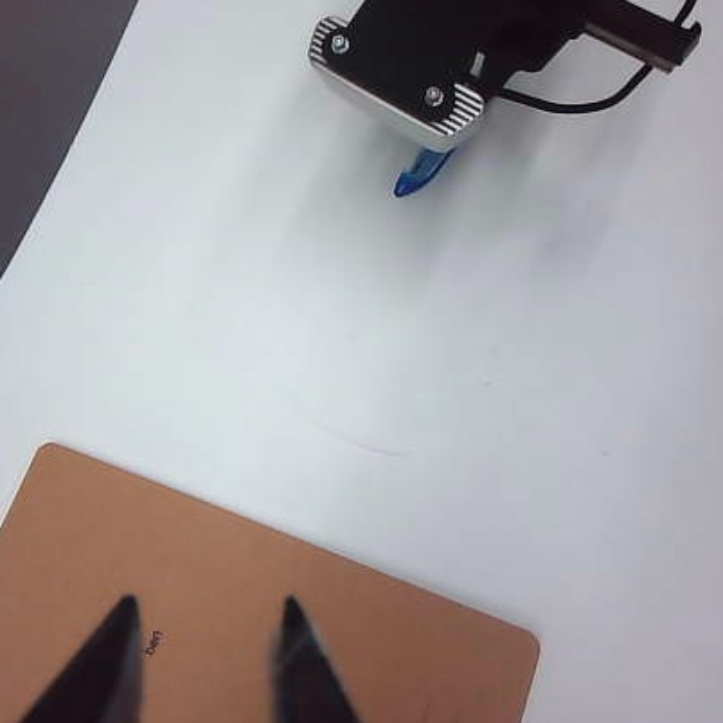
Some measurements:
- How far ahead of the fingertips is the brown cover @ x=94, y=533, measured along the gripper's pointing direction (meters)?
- 0.226m or so.
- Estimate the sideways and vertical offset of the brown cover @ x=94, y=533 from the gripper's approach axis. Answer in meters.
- Shift 0.086m to the left and 0.210m down.
